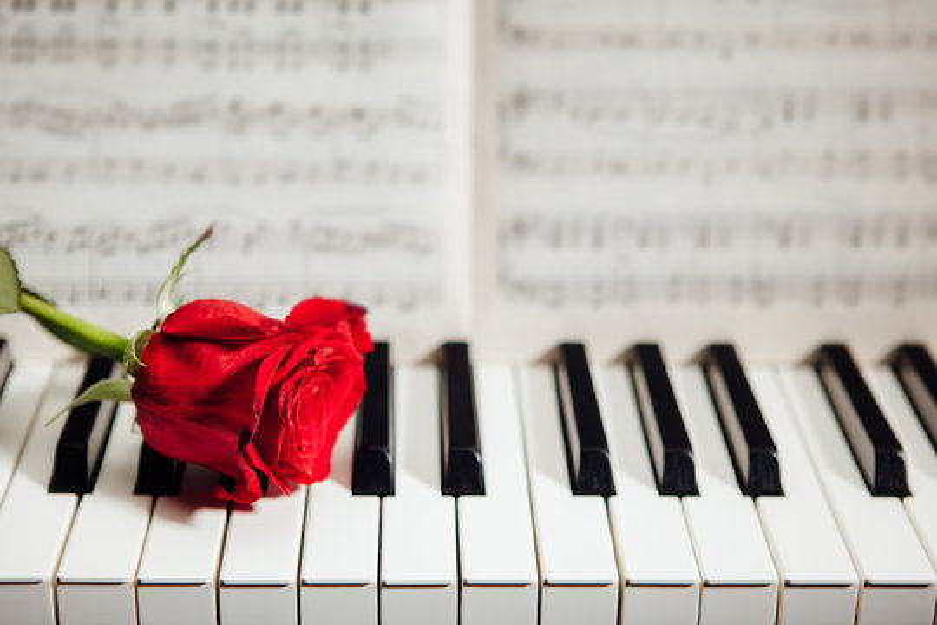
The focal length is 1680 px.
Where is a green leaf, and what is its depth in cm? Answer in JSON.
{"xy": [174, 278], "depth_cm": 54.2}
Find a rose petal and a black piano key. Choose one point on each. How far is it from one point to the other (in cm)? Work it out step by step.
Rose petal: at (219, 322), depth ≈ 53.3 cm
Black piano key: at (582, 424), depth ≈ 58.3 cm
Gap in the image plane ≈ 12.4 cm
Depth gap = 58.3 − 53.3 = 5.0 cm
Total distance = √(gap in the image plane² + depth gap²) = √(12.4² + 5.0²) = 13.4 cm
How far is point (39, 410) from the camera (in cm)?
59.9
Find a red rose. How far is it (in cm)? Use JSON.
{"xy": [252, 389], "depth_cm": 52.4}
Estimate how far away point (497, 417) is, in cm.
60.8
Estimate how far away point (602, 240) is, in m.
0.625
